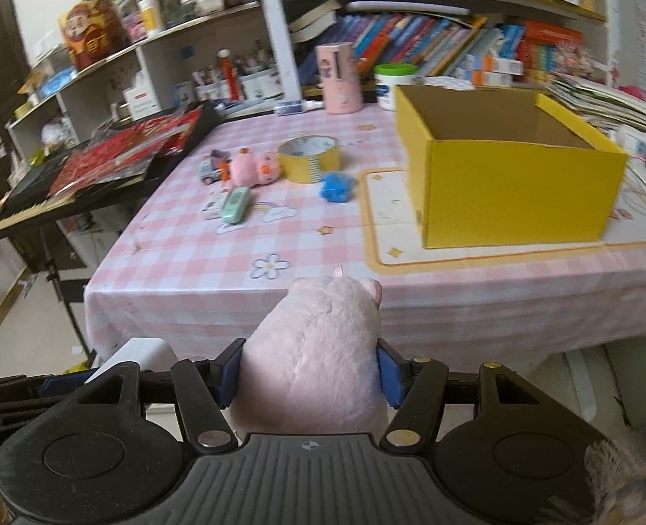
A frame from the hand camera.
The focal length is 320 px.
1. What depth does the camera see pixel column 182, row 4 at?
62.9 cm
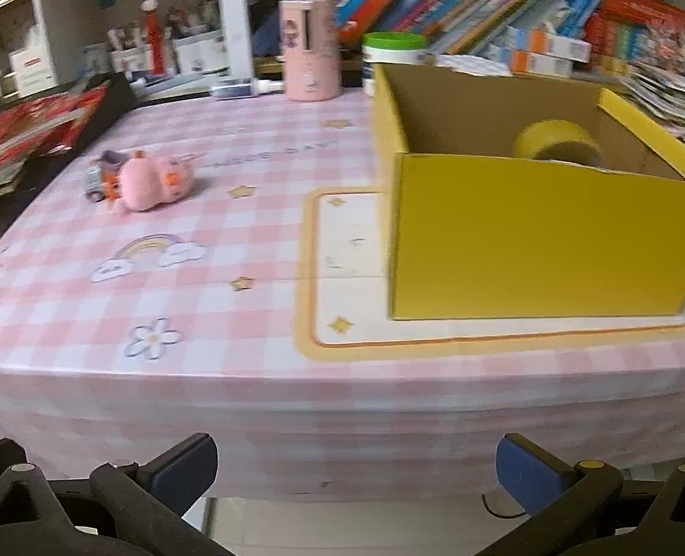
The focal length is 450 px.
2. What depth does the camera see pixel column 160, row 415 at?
28.9 cm
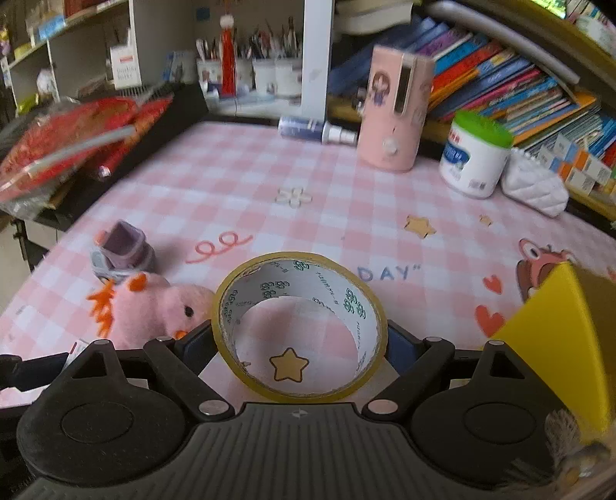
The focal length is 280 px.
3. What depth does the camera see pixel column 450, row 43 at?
32.8 cm
